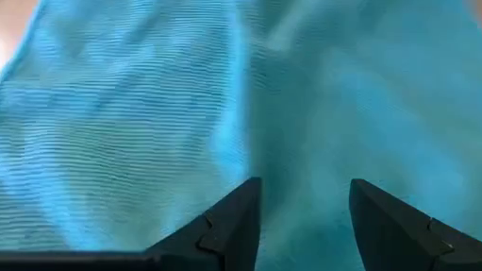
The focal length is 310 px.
Which way is the teal towel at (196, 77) from the gripper, left or right? -> Left.
Along the approach axis only, how far from the fingertips to the teal towel? -> 0.063 m.
